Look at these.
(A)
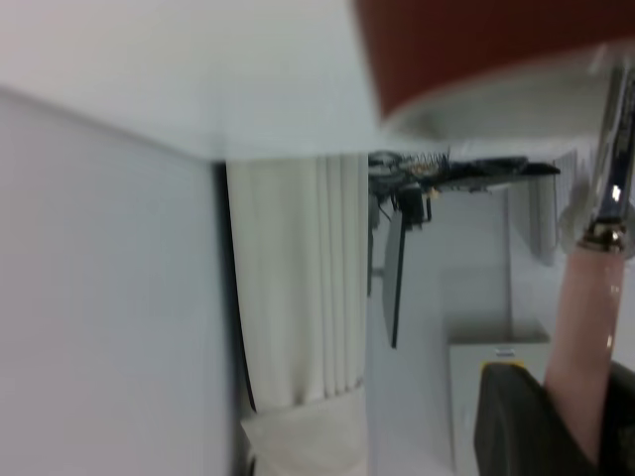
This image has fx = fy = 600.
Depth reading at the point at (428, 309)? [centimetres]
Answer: Around 348.5 centimetres.
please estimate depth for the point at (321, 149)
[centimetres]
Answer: Around 67.4 centimetres.
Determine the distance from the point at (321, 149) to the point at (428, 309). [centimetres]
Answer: Around 292.8 centimetres.
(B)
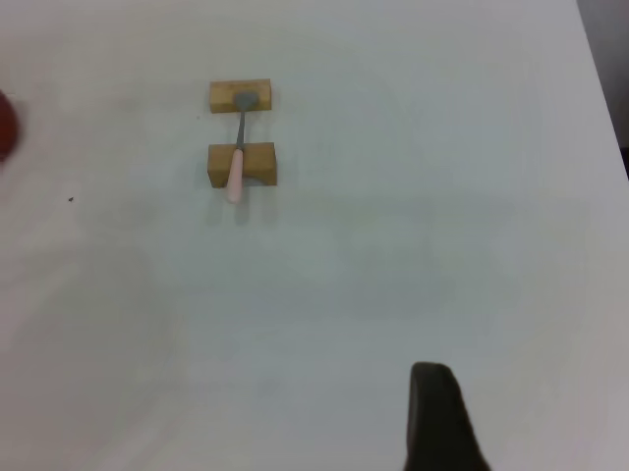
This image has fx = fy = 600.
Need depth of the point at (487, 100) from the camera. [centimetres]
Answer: Around 60.5 centimetres.
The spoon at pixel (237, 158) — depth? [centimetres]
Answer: Around 53.9 centimetres.
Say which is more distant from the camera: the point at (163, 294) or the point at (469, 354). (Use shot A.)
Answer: The point at (469, 354).
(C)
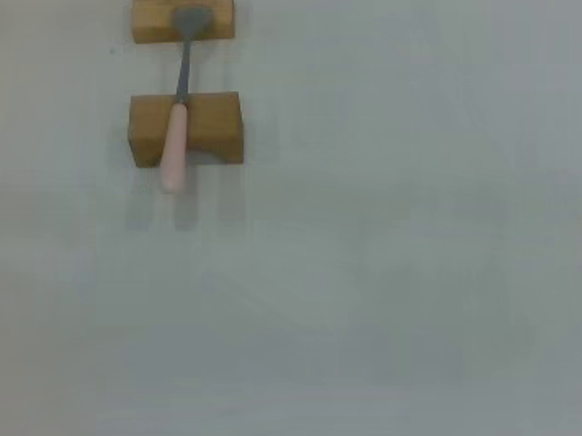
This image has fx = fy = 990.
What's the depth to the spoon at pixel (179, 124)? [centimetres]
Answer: Around 54.1 centimetres.
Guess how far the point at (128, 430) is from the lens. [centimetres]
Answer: Around 48.0 centimetres.
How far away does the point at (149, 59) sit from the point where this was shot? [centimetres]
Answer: Around 60.1 centimetres.
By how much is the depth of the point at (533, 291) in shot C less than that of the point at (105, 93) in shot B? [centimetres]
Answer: 10.2 centimetres.
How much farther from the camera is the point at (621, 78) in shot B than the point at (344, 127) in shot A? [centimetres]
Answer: 53.6 centimetres.
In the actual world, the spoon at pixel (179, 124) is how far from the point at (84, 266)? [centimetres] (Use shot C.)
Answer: Around 9.2 centimetres.
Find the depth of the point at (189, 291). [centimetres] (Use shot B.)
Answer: Around 50.7 centimetres.
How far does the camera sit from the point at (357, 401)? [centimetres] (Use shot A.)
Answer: Around 85.4 centimetres.
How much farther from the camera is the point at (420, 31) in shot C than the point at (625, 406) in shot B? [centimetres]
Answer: 15.4 centimetres.
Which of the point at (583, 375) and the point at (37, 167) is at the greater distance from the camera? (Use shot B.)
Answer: The point at (37, 167).
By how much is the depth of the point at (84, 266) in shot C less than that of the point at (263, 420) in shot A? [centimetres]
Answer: 28.3 centimetres.
